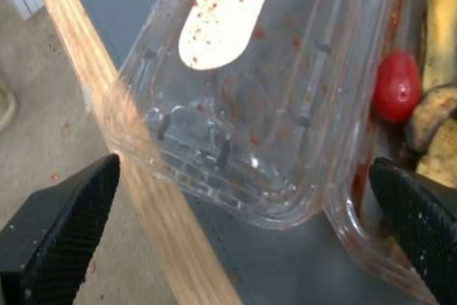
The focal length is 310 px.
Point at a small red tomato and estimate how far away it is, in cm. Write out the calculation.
Pixel: (397, 96)
Edge pixels: (377, 83), (421, 91)
Apparent size = √((421 - 377)² + (91 - 83)²) = 45 px
Actual size ≈ 1.9 cm
Depth = focal length × actual size / apparent size = 310 × 1.9 / 45 = 13.1 cm
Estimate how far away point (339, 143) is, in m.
0.126
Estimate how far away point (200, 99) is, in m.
0.137
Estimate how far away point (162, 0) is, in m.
0.173
